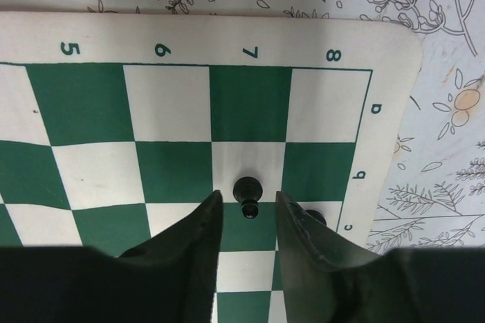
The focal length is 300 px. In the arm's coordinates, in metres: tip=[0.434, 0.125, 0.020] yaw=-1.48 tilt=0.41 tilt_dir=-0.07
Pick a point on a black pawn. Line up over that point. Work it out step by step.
Black pawn: pixel (247, 191)
Spot straight below the gripper: (248, 190)
Offset right in the picture ≈ 0.000 m
Offset up in the picture ≈ -0.001 m
Picture right, in the arm's axes = (cos(yaw), sin(yaw)) = (cos(-1.48), sin(-1.48)) = (0.091, -0.996)
Picture up, in the arm's axes = (-sin(yaw), cos(yaw)) = (0.996, 0.091)
Move = offset right × picture right + offset up × picture up = 0.000 × (0.091, -0.996) + (-0.001) × (0.996, 0.091) = (-0.001, 0.000) m
New position = tip + move = (0.434, 0.125) + (-0.001, 0.000) = (0.433, 0.125) m
Length of the move = √((-0.001)² + 0.000²) = 0.001 m
Lined up already (within 0.02 m)? 0.001 < 0.02, so yes
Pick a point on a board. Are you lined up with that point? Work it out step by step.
Board: pixel (124, 108)
Spot straight below the gripper: (248, 190)
Offset right in the picture ≈ -0.055 m
Offset up in the picture ≈ 0.044 m
Picture right, in the arm's axes = (cos(yaw), sin(yaw)) = (cos(-1.48), sin(-1.48)) = (0.091, -0.996)
Picture up, in the arm's axes = (-sin(yaw), cos(yaw)) = (0.996, 0.091)
Move = offset right × picture right + offset up × picture up = -0.055 × (0.091, -0.996) + 0.044 × (0.996, 0.091) = (0.039, 0.059) m
New position = tip + move = (0.434, 0.125) + (0.039, 0.059) = (0.473, 0.184) m
Length of the move = √(0.039² + 0.059²) = 0.071 m
Lined up (within 0.02 m)? 0.071 ≥ 0.02, so no
